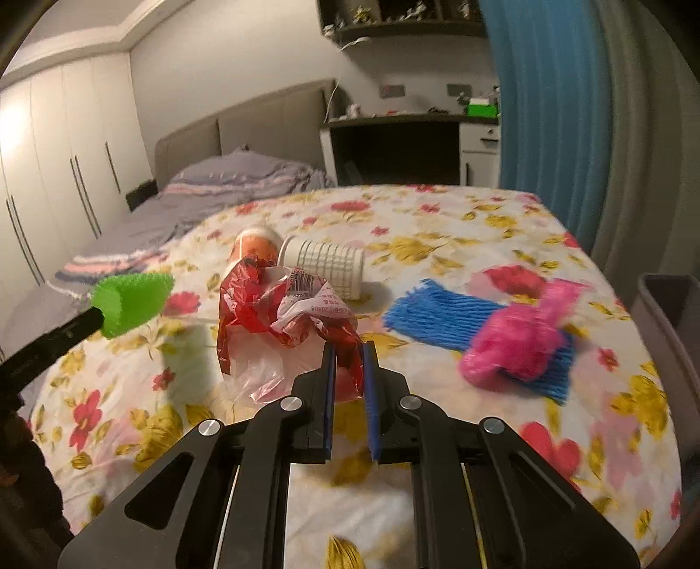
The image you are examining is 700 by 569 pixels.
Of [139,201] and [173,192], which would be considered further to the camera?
[139,201]

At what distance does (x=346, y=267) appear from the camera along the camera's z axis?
25.2 centimetres

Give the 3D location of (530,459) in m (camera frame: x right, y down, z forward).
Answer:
(0.047, 0.044, 0.047)

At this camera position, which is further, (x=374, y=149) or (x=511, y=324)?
(x=374, y=149)

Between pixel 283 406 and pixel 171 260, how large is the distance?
20.19 inches

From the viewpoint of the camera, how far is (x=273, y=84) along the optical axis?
155.8 centimetres

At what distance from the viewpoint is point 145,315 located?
0.573ft

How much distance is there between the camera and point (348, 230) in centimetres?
42.7

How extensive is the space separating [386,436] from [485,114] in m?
1.730

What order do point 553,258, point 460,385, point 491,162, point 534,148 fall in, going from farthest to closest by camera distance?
point 491,162
point 534,148
point 553,258
point 460,385

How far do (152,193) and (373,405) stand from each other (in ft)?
9.760

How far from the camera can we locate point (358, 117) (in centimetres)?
121.2

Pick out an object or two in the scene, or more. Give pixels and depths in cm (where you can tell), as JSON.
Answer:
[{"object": "blue foam net", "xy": [441, 314]}, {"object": "desk", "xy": [394, 143], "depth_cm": 140.6}, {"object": "pink plastic bag", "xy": [515, 345], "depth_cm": 14.8}]

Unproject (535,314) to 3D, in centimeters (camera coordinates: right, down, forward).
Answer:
(13.0, 2.0, 15.5)

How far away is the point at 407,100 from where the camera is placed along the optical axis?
4.907 feet

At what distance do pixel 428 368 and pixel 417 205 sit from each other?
36.2cm

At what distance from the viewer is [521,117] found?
0.731 m

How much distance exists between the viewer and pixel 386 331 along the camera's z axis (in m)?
0.240
